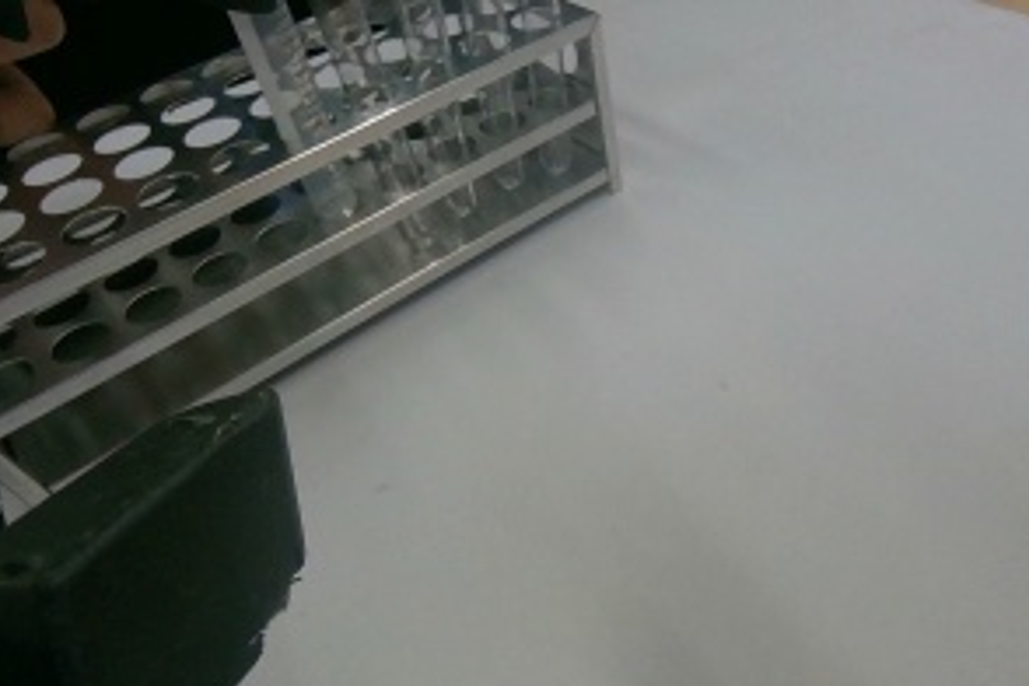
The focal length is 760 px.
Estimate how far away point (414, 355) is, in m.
0.275
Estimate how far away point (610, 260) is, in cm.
29.6
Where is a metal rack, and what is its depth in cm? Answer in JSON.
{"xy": [64, 344], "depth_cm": 23.3}
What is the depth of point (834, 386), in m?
0.243
